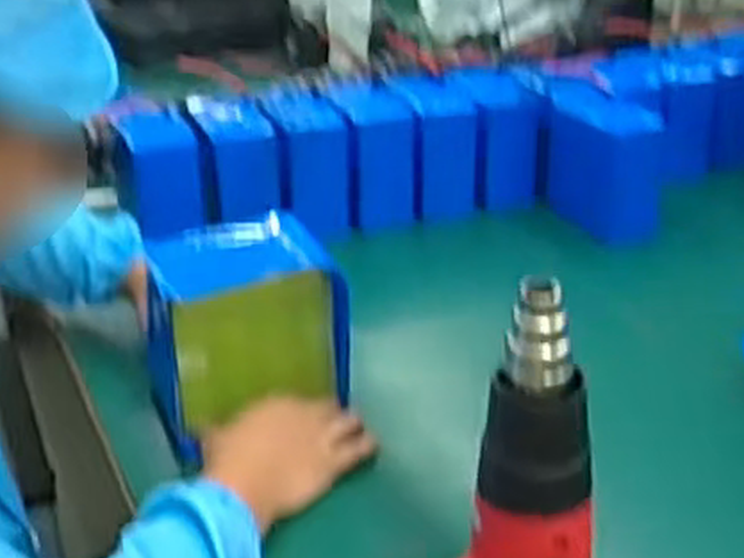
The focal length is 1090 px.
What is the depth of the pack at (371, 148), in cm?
138.1
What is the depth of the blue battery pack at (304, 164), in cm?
133.1
